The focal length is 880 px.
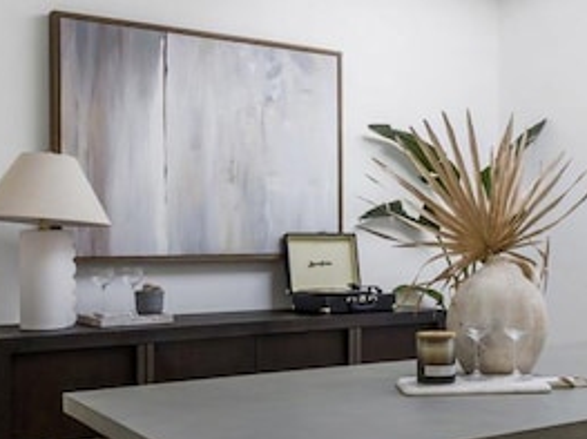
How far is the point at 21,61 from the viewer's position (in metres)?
3.43

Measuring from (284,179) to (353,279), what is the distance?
549 mm

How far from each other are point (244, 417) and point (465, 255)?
76 centimetres

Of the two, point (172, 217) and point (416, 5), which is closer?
point (172, 217)

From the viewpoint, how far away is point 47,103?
3457 mm

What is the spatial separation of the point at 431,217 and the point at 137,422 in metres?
0.89

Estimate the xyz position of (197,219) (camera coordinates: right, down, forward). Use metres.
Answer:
(-0.38, 0.00, 3.66)

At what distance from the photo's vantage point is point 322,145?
3.98 m

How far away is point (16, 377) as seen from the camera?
2931 millimetres

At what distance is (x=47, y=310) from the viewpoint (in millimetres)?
3081

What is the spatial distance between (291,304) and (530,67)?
5.83ft

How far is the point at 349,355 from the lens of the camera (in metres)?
3.56

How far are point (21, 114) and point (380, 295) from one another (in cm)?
159

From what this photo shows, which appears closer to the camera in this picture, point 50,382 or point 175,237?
point 50,382

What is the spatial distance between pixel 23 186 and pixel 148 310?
65cm

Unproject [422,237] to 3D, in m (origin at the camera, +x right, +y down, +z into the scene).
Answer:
(0.66, 0.09, 4.38)

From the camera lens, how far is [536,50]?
4381 mm

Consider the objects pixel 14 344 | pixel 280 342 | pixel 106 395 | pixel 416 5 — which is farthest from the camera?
pixel 416 5

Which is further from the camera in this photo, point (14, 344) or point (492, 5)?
point (492, 5)

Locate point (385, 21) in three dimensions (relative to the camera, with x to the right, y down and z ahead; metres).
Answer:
(0.45, -0.96, 4.25)

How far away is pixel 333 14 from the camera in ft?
13.4

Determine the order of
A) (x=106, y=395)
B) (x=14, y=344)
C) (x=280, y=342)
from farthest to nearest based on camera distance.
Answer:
(x=280, y=342) → (x=14, y=344) → (x=106, y=395)

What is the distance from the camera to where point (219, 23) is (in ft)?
12.5
